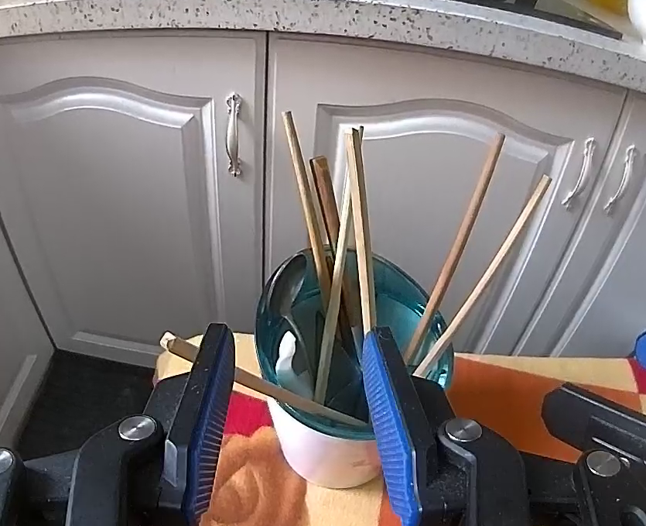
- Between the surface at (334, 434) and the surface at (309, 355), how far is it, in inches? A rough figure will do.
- Approximately 3 in
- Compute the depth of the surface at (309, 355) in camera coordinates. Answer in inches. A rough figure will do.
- Approximately 12 in
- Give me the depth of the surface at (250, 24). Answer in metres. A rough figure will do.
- Approximately 0.43 m
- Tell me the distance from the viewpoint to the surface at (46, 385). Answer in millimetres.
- Approximately 856 mm
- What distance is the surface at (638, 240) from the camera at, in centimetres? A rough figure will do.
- Approximately 62 cm
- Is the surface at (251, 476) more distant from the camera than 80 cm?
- No
